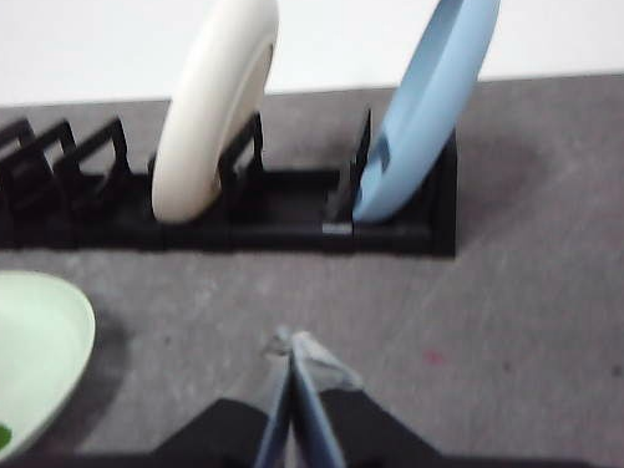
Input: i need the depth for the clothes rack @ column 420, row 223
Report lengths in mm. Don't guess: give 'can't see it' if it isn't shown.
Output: can't see it
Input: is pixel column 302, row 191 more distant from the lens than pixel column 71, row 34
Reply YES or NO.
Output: NO
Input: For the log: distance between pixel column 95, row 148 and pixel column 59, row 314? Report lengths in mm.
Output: 172 mm
